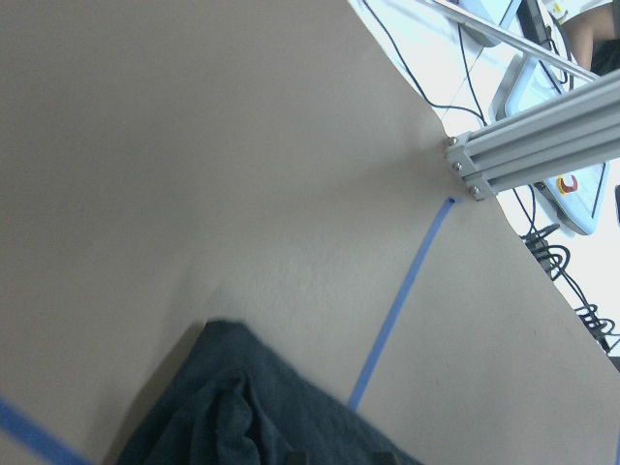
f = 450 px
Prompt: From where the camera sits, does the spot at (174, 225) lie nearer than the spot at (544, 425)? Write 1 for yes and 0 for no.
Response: 1

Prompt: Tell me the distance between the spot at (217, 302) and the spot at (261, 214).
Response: 0.071 meters

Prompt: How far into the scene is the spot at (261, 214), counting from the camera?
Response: 0.322 meters

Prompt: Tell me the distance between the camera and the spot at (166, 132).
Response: 0.293 meters

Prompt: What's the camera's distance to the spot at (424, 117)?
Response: 0.455 meters

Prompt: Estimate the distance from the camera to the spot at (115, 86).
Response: 0.279 meters

